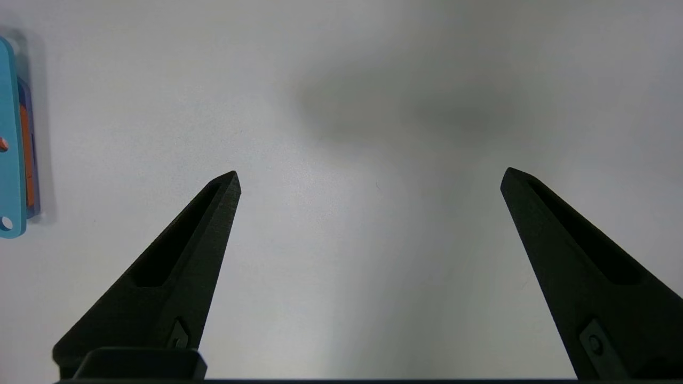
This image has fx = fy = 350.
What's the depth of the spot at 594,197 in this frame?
8.4 in
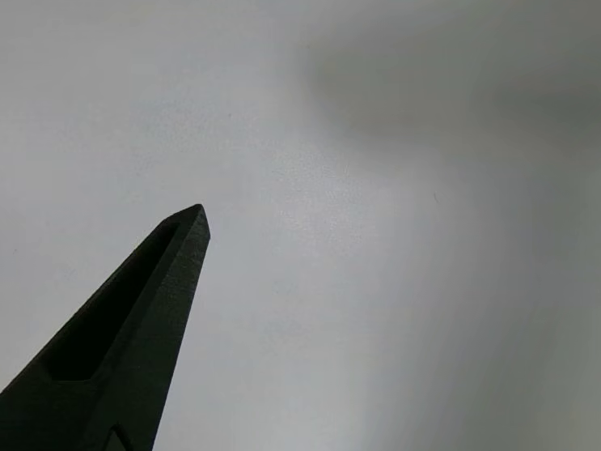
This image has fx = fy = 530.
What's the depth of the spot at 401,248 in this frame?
8.5 in
